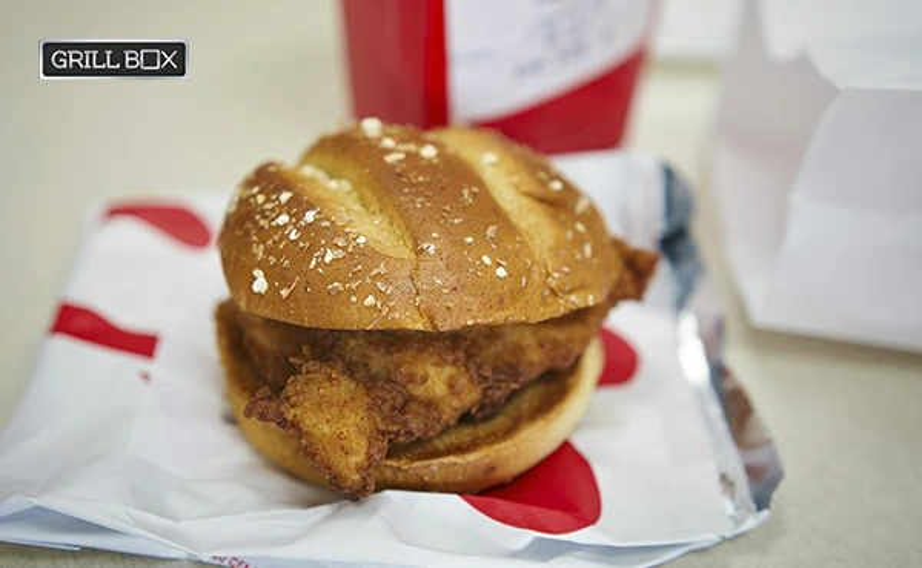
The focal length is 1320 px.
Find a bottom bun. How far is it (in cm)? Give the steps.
Location: (444, 450)
Edge pixels: (235, 416), (570, 432)
Apparent span = sqrt((570 - 235)**2 + (432 - 416)**2) = 335 px
Actual span ~ 9.0 cm
Depth = focal length * actual span / apparent span = 1320 * 9.0 / 335 = 35.5 cm
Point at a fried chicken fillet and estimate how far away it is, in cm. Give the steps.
Location: (412, 289)
Edge pixels: (243, 341), (655, 255)
Apparent span = sqrt((655 - 243)**2 + (341 - 255)**2) = 421 px
Actual span ~ 10.9 cm
Depth = focal length * actual span / apparent span = 1320 * 10.9 / 421 = 34.2 cm
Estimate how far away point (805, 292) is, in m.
0.421
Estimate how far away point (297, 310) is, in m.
0.330
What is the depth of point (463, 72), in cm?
46.8
